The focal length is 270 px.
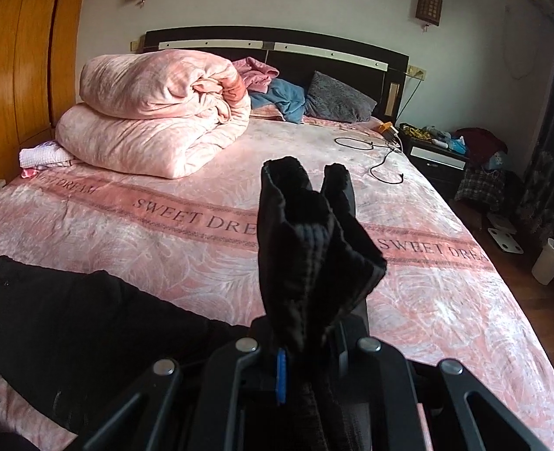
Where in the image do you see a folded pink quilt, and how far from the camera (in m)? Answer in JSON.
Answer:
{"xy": [152, 112], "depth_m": 0.680}

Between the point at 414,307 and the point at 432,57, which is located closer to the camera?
the point at 414,307

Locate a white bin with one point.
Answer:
[550, 261]

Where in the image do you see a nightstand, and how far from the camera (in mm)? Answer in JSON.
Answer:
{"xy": [436, 156], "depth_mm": 1554}

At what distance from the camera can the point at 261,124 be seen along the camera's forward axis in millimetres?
1320

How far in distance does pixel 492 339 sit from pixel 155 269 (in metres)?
0.658

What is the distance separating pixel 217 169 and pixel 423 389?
829 millimetres

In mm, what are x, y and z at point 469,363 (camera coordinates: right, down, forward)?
(316, 236, 320)

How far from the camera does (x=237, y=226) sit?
0.581 m

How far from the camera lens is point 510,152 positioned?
1733 mm

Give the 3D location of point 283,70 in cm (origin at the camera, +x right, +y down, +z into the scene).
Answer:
(1.9, -107.3, 163.9)

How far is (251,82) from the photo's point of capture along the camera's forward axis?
4.633ft

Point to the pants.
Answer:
[78,327]

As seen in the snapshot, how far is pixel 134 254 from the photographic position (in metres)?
0.473

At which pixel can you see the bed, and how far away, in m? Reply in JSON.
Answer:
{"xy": [436, 305], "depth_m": 0.433}

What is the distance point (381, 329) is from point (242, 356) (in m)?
0.380

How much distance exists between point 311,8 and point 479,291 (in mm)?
1955

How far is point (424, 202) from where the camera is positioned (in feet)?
2.691

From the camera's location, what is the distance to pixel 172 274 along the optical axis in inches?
17.67

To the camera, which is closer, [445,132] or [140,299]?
[140,299]

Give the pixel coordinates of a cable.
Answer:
(382, 161)

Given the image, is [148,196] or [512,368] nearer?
[512,368]

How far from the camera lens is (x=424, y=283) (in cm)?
48.5
